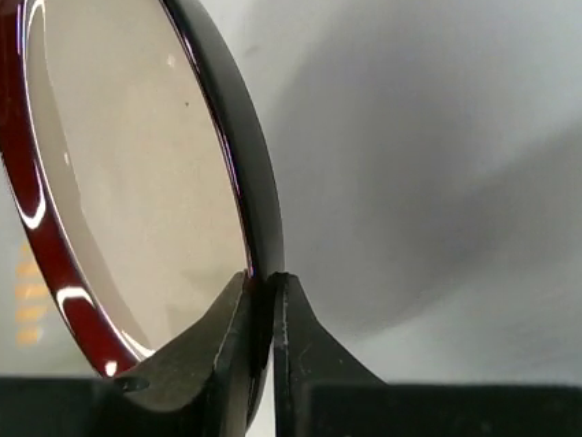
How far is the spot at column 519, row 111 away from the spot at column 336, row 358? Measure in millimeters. 133 millimetres
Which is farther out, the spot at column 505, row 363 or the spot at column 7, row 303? the spot at column 7, row 303
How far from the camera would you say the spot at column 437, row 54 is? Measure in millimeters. 214 millimetres
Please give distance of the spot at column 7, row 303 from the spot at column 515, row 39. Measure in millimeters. 491 millimetres
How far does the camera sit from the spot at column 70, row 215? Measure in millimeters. 251 millimetres
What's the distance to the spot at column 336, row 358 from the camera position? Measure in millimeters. 86 millimetres
